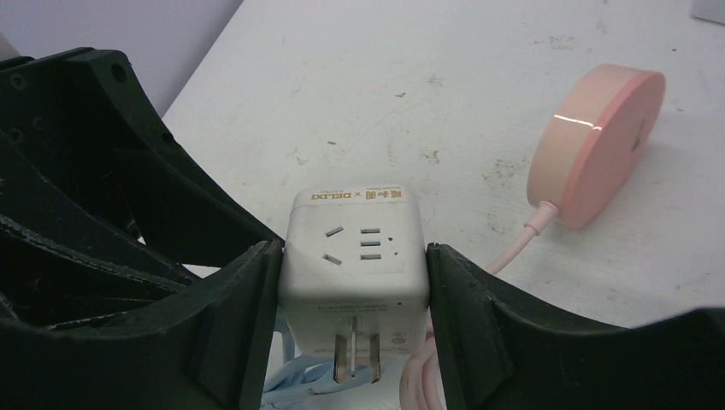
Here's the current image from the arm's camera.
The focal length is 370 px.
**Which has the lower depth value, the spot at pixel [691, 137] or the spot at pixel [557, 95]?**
the spot at pixel [691, 137]

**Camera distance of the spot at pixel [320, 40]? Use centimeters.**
53.2 centimeters

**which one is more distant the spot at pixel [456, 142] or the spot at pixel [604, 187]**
the spot at pixel [456, 142]

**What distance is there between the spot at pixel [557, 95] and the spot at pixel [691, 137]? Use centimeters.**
9.9 centimeters

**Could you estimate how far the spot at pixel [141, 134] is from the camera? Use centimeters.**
15.3 centimeters

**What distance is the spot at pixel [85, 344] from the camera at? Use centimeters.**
4.3 centimeters

